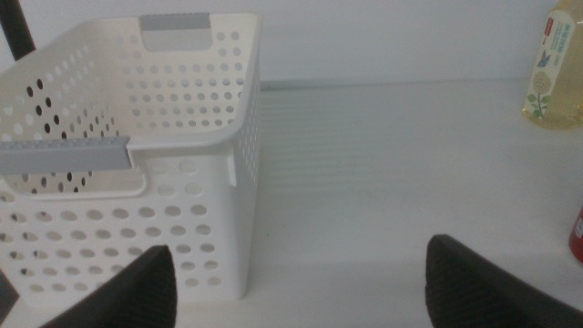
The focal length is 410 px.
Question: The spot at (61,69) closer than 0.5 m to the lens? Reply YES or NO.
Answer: YES.

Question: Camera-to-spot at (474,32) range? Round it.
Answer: 0.58 m.

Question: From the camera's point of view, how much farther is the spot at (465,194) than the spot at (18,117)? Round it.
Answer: 0.09 m.

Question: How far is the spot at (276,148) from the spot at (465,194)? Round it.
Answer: 0.21 m.

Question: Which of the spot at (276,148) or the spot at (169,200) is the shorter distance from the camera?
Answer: The spot at (169,200).

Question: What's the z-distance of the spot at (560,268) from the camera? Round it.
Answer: 0.31 m.

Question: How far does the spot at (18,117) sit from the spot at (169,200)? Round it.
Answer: 0.16 m.

